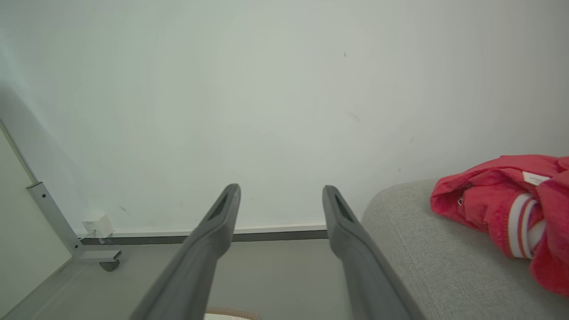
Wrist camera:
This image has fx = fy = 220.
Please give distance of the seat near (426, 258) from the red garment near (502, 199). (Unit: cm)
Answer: 10.9 cm.
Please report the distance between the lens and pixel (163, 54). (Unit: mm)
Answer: 593 mm.
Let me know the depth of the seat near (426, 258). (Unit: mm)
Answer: 280 mm.
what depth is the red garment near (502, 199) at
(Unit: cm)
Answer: 22.7 cm.
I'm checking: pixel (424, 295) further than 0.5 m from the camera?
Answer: No.
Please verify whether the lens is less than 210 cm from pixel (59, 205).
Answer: Yes.
